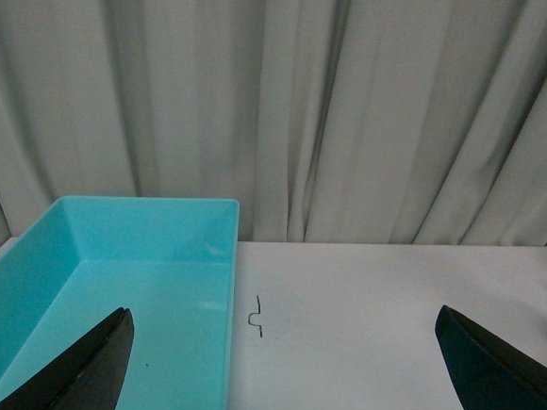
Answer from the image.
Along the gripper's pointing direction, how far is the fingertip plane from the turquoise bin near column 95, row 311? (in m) Counting only the direction the gripper points, the turquoise bin near column 95, row 311 is ahead of the jaw tips by 0.275 meters.
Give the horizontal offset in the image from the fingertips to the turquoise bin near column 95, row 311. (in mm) The side offset from the fingertips to the turquoise bin near column 95, row 311 works out to 193 millimeters to the left.
